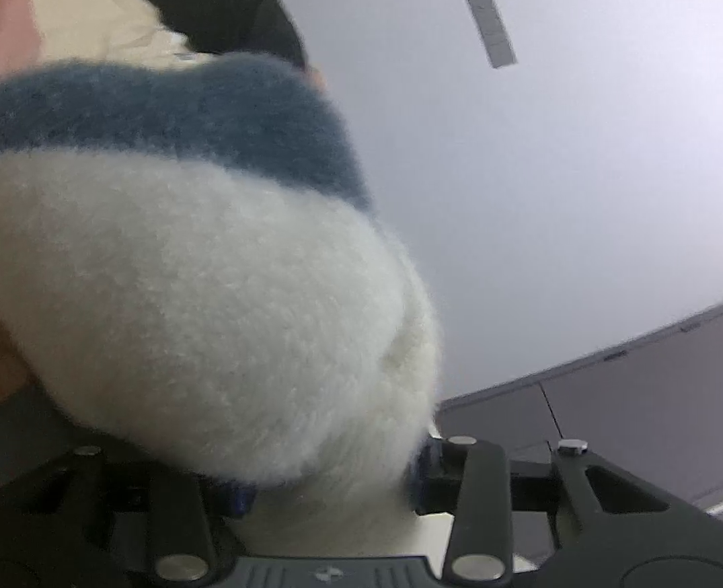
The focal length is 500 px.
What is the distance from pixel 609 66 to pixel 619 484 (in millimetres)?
1865

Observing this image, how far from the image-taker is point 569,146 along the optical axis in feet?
5.41

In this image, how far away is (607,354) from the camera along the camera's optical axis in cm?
195.2

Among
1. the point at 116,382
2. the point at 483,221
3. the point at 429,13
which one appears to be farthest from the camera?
the point at 483,221

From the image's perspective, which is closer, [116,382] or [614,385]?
[116,382]

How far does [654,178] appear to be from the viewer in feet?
5.50

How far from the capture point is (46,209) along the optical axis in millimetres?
72

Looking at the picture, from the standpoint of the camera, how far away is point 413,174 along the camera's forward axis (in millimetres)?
1708

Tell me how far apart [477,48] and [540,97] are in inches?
10.89

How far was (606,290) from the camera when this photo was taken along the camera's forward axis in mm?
1872

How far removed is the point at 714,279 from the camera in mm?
1838

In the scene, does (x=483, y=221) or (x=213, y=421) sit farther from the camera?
(x=483, y=221)

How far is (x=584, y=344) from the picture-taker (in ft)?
6.47

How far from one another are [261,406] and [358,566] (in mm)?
32

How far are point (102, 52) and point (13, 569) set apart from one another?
26.1 centimetres

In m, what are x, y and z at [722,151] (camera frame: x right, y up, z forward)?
(1.477, 0.586, 1.607)

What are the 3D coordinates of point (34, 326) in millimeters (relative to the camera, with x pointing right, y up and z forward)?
(-59, -6, 77)

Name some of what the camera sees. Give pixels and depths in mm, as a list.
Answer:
- fleece (198,297): 77 mm
